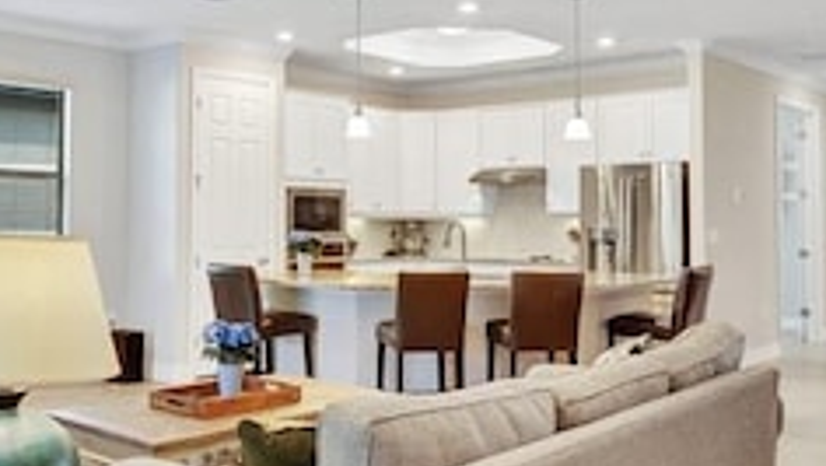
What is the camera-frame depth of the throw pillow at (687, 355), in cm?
295.9
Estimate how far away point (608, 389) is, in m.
2.508
